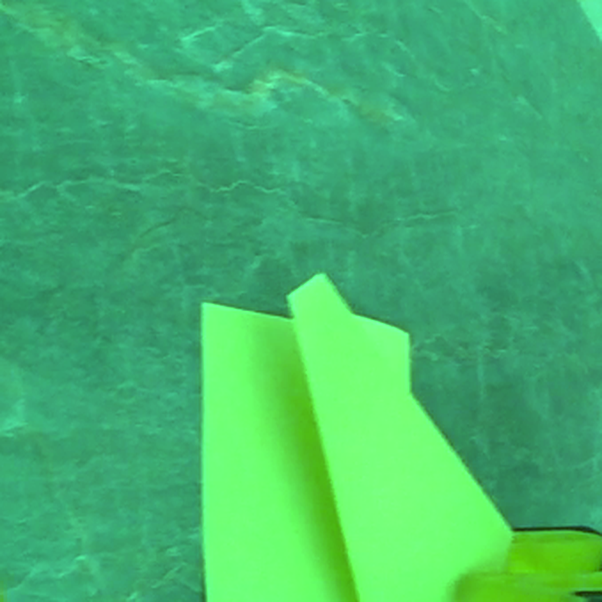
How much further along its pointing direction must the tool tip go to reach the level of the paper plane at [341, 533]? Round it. 10 centimetres.
